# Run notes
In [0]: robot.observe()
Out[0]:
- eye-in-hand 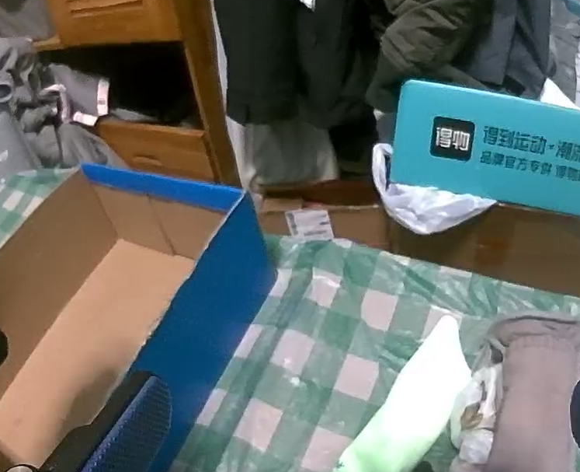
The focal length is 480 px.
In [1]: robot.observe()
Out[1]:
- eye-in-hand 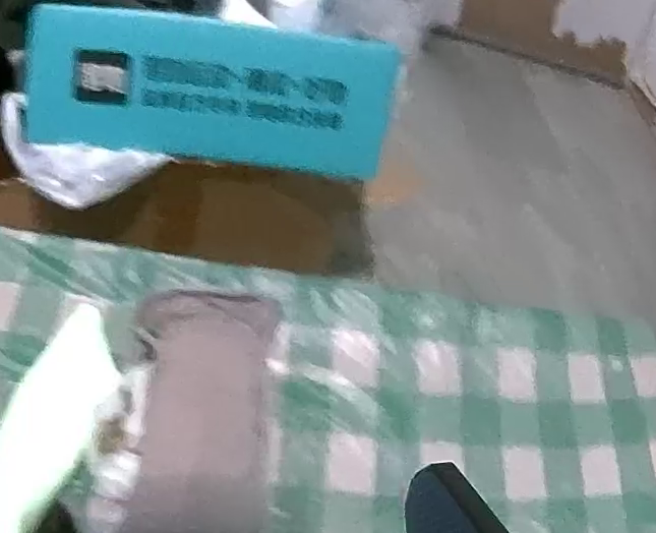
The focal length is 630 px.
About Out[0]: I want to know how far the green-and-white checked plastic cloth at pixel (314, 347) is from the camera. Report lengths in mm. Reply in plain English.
Its depth is about 398 millimeters.
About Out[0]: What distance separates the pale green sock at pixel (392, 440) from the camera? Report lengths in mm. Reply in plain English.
About 330 millimeters from the camera.
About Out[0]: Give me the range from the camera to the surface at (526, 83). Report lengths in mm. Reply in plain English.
It's about 517 millimeters away.
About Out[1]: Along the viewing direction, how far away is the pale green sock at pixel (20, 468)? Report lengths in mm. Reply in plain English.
Close to 297 millimeters.
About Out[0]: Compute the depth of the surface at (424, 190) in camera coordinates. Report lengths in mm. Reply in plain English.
It's roughly 600 millimeters from the lens.
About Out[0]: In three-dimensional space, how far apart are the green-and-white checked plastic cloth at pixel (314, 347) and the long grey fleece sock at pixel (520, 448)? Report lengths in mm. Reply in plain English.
Just about 194 millimeters.
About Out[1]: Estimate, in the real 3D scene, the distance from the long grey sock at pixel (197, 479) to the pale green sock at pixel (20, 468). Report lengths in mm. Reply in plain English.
About 113 millimeters, straight-line.
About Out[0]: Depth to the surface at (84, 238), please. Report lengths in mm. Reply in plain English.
508 millimeters or so.
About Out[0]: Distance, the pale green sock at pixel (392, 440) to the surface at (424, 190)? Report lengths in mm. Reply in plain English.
Looks like 358 millimeters.
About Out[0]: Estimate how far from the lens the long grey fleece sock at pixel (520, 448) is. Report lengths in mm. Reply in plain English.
It's 248 millimeters away.
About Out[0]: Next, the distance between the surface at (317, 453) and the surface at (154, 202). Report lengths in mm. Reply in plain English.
They're about 278 millimeters apart.
